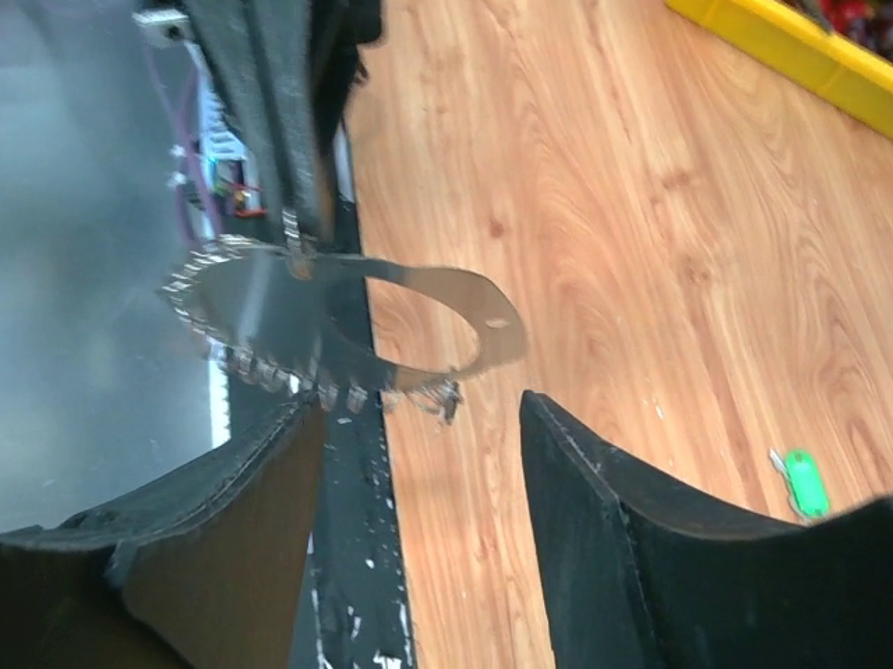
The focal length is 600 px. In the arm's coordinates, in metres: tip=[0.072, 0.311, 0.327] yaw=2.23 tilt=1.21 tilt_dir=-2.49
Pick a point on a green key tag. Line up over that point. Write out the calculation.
Green key tag: pixel (797, 467)
Spot straight below the gripper: (413, 493)
Gap right in the picture ≈ 0.287 m
Gap up in the picture ≈ 0.015 m
Picture right, in the arm's axes = (cos(yaw), sin(yaw)) = (cos(2.23), sin(2.23)) = (-0.612, 0.790)
Picture up, in the arm's axes = (-sin(yaw), cos(yaw)) = (-0.790, -0.612)
Move = gap right × picture right + gap up × picture up = 0.287 × (-0.612, 0.790) + 0.015 × (-0.790, -0.612) = (-0.187, 0.218) m
Target = tip + move = (0.072, 0.311) + (-0.187, 0.218) = (-0.115, 0.529) m
Distance to move = √((-0.187)² + 0.218²) = 0.287 m
Lined up before the move (within 0.02 m)? 0.287 ≥ 0.02, so no
